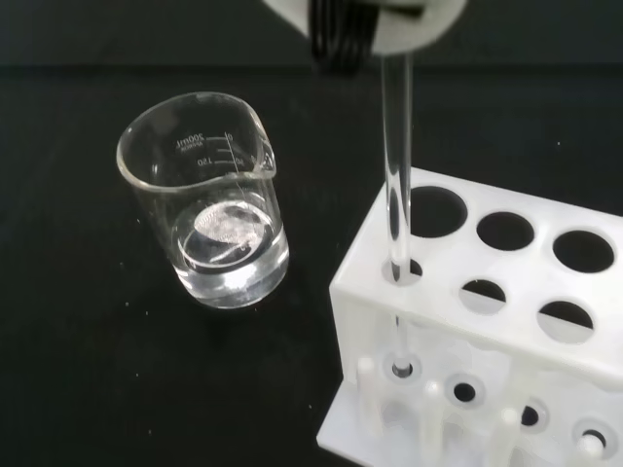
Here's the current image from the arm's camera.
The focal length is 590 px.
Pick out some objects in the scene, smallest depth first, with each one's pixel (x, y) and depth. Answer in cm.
white test tube rack: [505, 349], 20.6 cm
clear glass beaker: [201, 166], 32.5 cm

